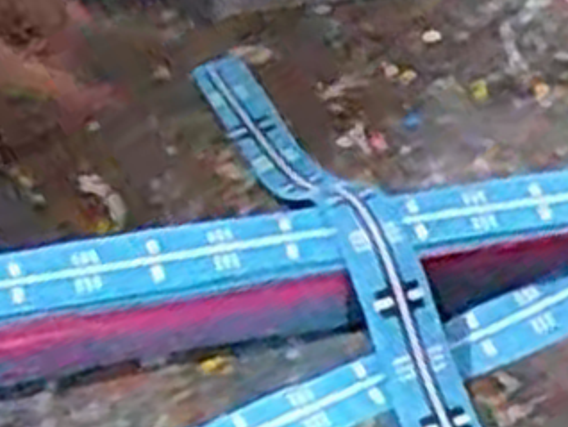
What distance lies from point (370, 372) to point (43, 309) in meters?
0.152

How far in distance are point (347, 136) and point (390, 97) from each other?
4.5 cm

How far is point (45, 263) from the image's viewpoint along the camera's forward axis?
2.099 ft

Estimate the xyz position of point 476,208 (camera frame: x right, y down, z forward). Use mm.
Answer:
(93, -3, 668)

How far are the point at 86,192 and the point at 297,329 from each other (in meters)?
0.157

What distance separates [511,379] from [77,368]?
202 millimetres

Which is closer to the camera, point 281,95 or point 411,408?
point 411,408

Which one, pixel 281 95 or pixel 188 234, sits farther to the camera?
pixel 281 95

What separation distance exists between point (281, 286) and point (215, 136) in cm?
17.7

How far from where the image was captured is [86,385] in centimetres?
64.1

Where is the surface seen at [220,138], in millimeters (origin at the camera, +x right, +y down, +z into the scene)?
(-36, -43, 792)

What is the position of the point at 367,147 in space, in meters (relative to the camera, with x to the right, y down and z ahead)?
(0.046, -0.037, 0.767)

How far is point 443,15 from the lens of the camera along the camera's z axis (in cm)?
84.9

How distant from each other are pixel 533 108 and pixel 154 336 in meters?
0.276

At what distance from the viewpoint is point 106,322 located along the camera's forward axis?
632 millimetres

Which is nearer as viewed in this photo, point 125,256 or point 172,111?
point 125,256

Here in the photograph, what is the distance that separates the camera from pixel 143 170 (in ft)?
2.576

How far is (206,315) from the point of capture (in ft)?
2.108

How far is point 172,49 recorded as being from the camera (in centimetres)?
81.3

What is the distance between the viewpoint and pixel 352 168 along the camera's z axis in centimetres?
75.7

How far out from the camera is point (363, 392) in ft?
2.091
